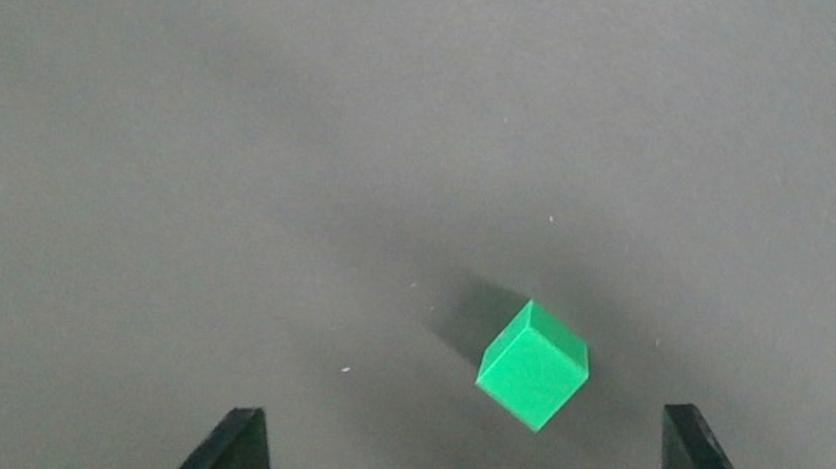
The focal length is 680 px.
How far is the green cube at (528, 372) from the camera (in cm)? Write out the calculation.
Physical span ~ 4.5 cm
Edge pixels: (502, 405), (566, 327)
Apparent span = sqrt((566 - 502)**2 + (405 - 327)**2) = 101 px
Distance = focal length * physical span / apparent span = 680 * 4.5 / 101 = 30.3 cm
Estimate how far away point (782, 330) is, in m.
0.306
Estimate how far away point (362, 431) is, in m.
0.329
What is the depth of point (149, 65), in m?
0.306
